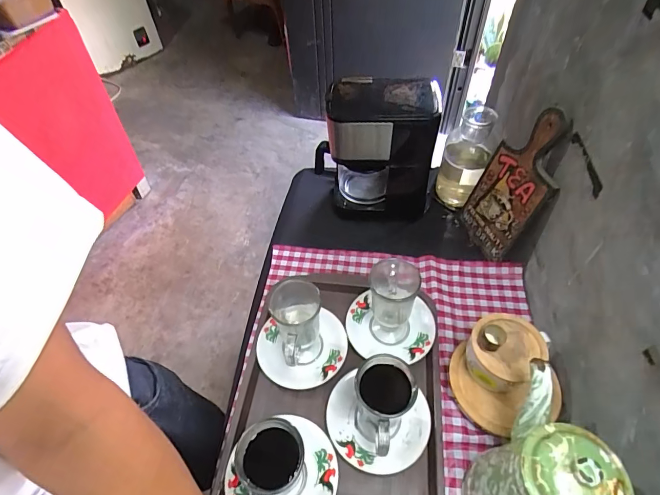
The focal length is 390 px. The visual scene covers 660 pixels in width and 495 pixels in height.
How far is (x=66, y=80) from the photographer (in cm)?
125.3

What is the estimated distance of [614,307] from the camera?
18.41 inches

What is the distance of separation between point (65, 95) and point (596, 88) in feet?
4.79

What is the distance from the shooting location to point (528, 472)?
0.37 m

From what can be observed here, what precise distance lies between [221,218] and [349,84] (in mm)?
1102

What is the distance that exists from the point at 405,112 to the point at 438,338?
378 millimetres

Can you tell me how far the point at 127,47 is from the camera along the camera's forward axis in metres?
2.02

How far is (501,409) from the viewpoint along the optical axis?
0.55 m

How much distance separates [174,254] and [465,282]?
4.073 ft

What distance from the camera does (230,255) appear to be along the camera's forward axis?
1.57 metres

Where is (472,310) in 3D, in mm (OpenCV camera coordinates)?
(252, 111, 688)

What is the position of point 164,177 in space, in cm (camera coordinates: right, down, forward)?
(-77.8, -33.1, 182.6)

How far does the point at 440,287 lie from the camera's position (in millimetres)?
717

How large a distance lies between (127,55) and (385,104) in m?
1.94

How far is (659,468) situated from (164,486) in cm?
44.7

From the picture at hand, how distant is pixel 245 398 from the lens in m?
0.61

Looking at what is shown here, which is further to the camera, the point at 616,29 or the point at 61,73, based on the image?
the point at 61,73

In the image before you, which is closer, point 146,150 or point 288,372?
point 288,372

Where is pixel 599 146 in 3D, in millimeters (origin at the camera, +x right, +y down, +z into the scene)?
(362, -135, 522)

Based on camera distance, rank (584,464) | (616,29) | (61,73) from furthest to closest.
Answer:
(61,73) → (616,29) → (584,464)

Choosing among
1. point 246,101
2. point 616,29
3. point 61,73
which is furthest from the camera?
point 246,101

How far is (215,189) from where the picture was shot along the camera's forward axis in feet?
5.80

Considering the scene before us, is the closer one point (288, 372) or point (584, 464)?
point (584, 464)
